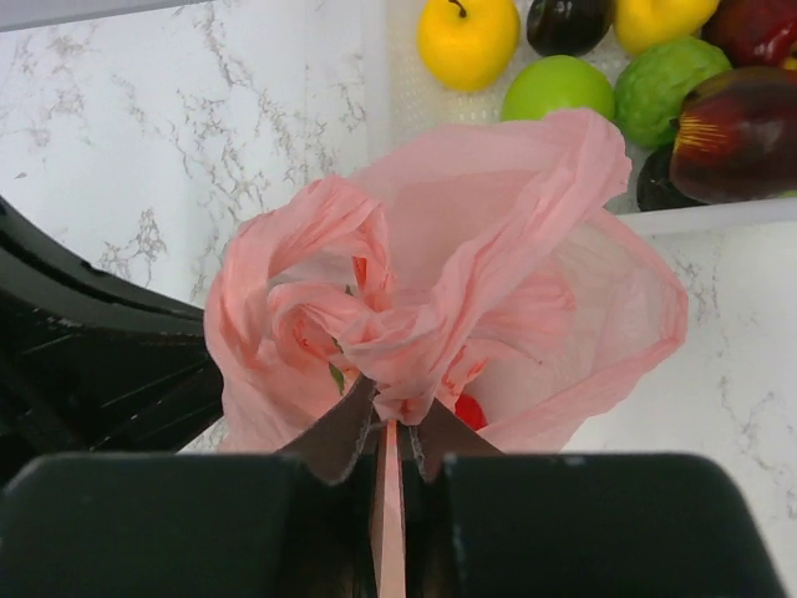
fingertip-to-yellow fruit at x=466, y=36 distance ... 0.30 m
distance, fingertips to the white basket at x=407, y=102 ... 0.27 m
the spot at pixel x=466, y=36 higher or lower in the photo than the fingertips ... higher
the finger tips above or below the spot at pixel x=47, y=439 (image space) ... above
